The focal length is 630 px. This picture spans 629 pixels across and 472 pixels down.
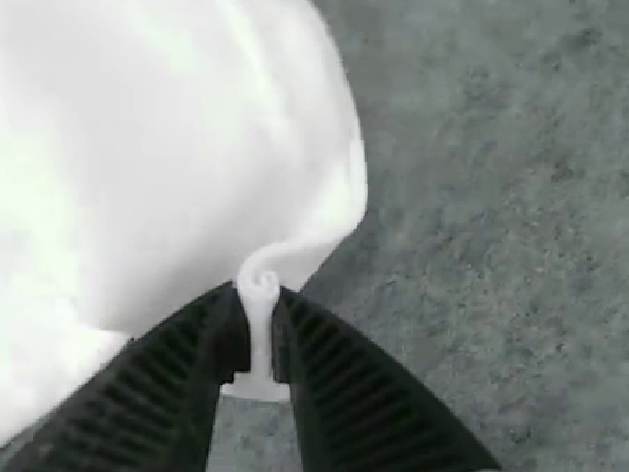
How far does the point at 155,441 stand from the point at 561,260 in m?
0.116

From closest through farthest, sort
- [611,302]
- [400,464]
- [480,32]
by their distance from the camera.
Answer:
[400,464]
[480,32]
[611,302]

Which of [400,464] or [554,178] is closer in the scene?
[400,464]

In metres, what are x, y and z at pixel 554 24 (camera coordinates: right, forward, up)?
(0.056, 0.151, 0.050)

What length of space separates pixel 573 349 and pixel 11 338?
0.137 meters

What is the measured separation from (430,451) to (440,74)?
0.296 ft

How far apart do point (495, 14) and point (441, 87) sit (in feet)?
0.068

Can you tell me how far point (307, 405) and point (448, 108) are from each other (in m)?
0.082

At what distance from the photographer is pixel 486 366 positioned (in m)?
0.166

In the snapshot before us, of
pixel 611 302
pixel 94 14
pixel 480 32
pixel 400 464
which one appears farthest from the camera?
pixel 611 302

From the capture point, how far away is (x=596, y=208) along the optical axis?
0.536 feet

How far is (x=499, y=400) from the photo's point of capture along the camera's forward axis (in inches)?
6.63

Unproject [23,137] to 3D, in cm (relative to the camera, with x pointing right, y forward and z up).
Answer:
(-5.8, 12.5, 2.0)

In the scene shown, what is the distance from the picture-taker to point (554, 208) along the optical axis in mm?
161

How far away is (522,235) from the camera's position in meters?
0.160

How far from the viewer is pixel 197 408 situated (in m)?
0.098

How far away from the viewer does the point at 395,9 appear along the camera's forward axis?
0.142 m

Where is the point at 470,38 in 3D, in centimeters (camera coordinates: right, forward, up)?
(3.6, 14.7, 4.6)

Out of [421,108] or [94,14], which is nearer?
[94,14]

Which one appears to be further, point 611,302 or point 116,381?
point 611,302

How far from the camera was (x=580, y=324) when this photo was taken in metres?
0.169

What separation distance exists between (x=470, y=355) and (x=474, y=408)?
15 millimetres

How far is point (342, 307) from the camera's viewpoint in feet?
0.503
